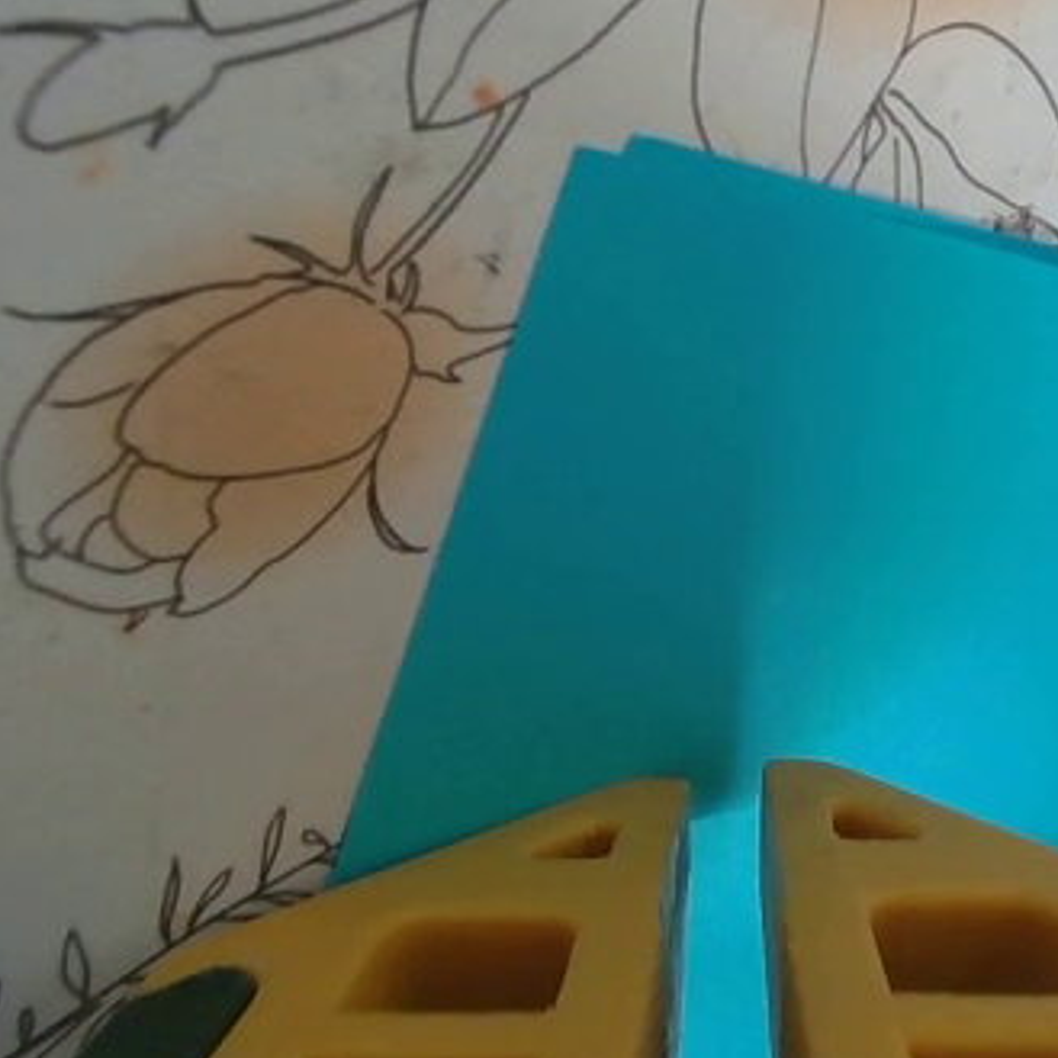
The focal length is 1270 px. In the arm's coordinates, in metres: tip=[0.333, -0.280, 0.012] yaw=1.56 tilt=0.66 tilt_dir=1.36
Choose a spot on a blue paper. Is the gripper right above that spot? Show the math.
Blue paper: pixel (892, 493)
Where the gripper would land: (713, 819)
Error right in the image: about 0.016 m
Error up in the image: about 0.024 m
Image right, in the arm's axes = (cos(yaw), sin(yaw)) = (cos(1.56), sin(1.56)) = (0.011, 1.000)
Image up, in the arm's axes = (-sin(yaw), cos(yaw)) = (-1.000, 0.011)
Move = error right * image right + error up * image up = 0.016 * (0.011, 1.000) + 0.024 * (-1.000, 0.011) = (-0.024, 0.016) m
New position = tip + move = (0.333, -0.280) + (-0.024, 0.016) = (0.309, -0.264) m
Length of the move = sqrt((-0.024)^2 + 0.016^2) = 0.029 m
Lined up (within 0.02 m)? 0.029 >= 0.02, so no
